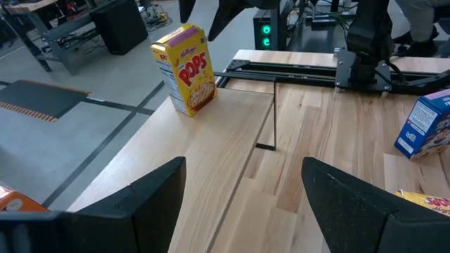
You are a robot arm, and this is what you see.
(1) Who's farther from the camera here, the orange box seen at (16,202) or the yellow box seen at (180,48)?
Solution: yellow box
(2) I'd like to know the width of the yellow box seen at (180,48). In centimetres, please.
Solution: 8.4
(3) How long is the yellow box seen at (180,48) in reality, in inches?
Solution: 5.0
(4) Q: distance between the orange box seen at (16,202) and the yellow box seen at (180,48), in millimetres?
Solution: 241
